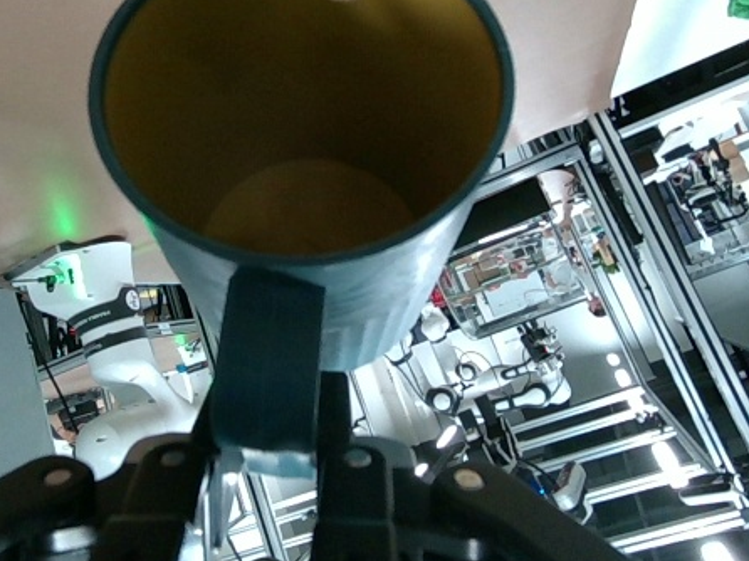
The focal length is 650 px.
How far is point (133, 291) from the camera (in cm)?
116.6
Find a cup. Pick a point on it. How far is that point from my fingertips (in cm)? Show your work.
Where the fingertips would meet: at (279, 431), depth ≈ 16.4 cm
Cup: at (303, 140), depth ≈ 20.4 cm
Ahead = object depth - fingertip depth = 20.4 - 16.4 = 4.0 cm
Right of the fingertips ≈ 0.5 cm
Down from the fingertips ≈ -7.6 cm
Straight-line distance = √(ahead² + right² + down²) = √(4.0² + 0.5² + (-7.6)²) = 8.6 cm
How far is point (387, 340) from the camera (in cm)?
15.9
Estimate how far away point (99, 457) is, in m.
0.991
